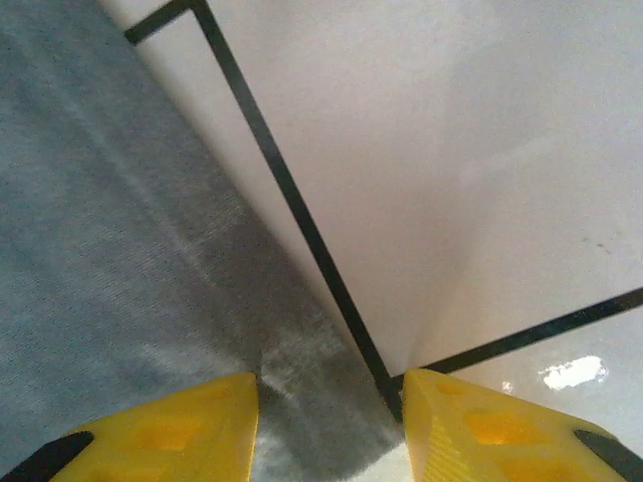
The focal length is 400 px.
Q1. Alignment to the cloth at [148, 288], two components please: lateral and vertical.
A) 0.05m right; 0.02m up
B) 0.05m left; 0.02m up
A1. B

